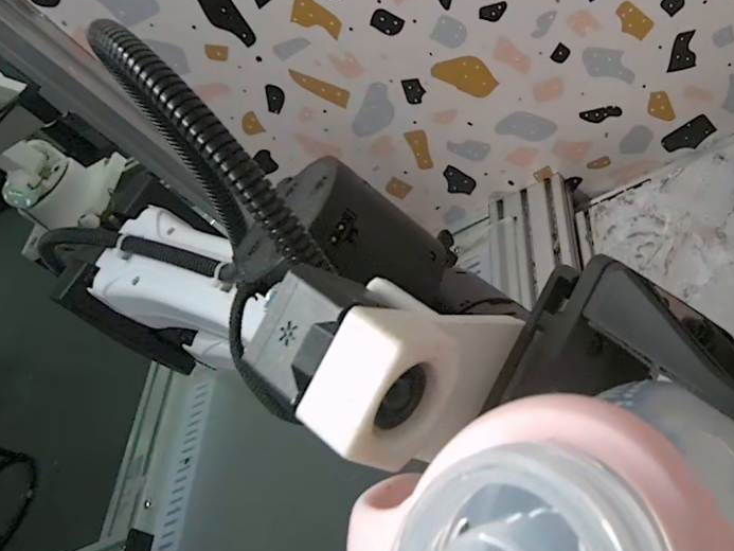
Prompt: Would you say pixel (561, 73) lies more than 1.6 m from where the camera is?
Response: Nope

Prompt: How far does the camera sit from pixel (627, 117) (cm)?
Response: I'd estimate 68.4 cm.

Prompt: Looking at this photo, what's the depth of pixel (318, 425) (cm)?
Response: 19.1 cm.

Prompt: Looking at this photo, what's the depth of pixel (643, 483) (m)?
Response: Pixel (643, 483) sits about 0.116 m away.

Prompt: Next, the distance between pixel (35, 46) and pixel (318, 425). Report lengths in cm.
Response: 57.2 cm or so.

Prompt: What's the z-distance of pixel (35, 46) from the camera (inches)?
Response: The depth is 26.3 in.

